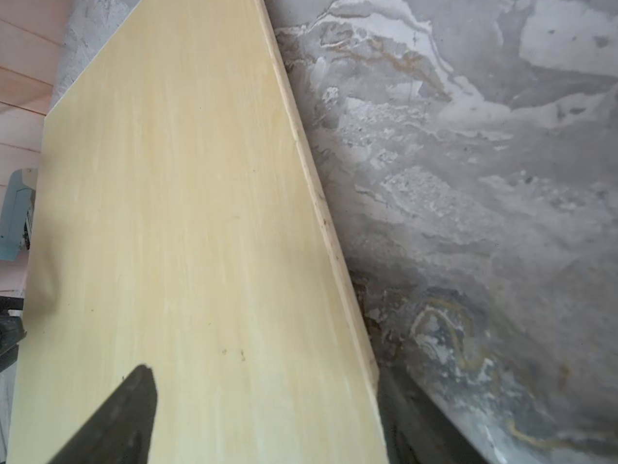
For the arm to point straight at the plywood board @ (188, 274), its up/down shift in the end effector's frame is 0.025 m down.
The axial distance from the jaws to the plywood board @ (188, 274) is 0.077 m.
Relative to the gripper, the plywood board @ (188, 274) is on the left.
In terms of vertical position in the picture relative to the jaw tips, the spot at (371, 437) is further down.
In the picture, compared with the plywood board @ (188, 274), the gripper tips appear lower.
